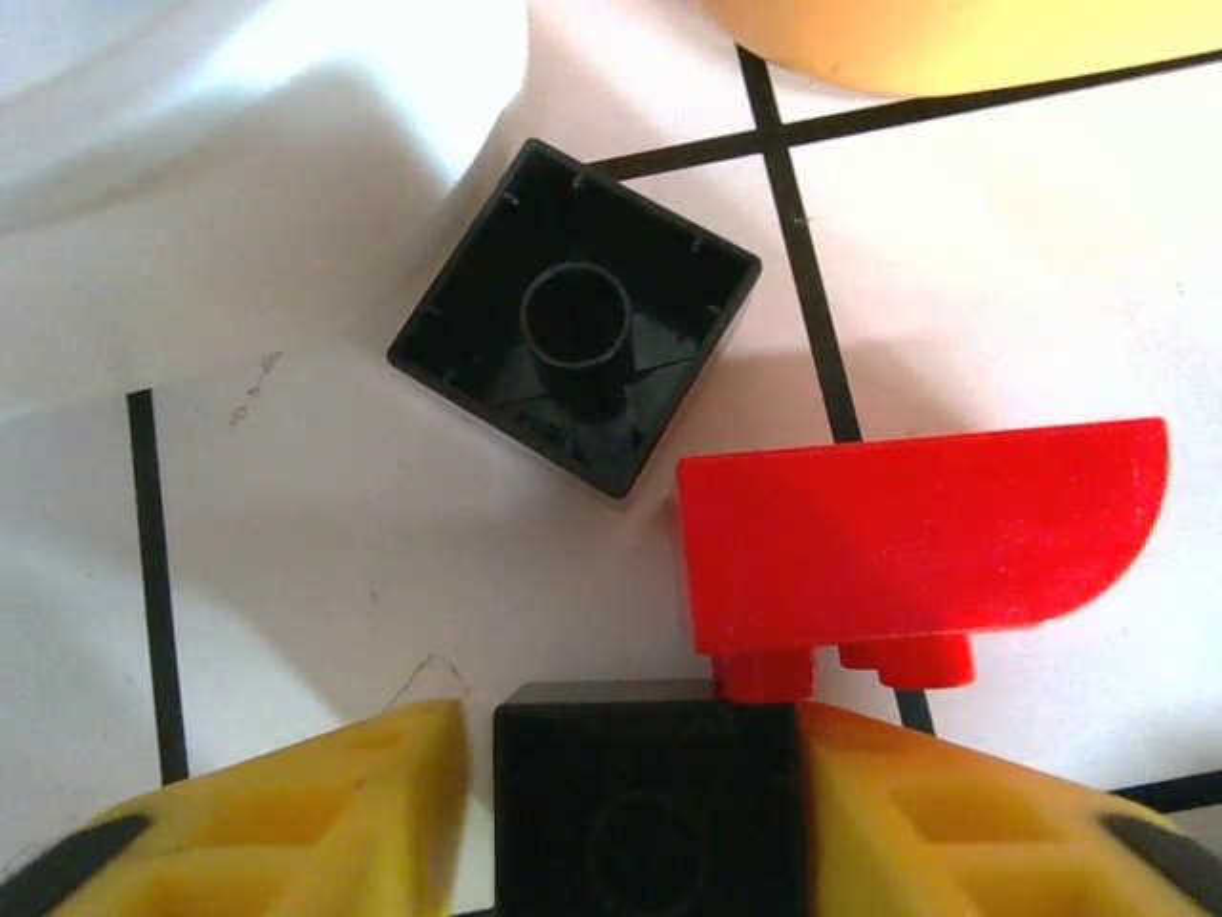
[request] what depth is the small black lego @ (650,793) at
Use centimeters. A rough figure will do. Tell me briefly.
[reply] 8 cm.
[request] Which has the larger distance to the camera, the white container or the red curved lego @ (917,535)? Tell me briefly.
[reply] I think the white container.
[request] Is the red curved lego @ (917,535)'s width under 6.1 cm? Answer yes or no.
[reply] yes
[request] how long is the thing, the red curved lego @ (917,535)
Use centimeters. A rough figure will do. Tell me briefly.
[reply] Best guess, 4 cm.
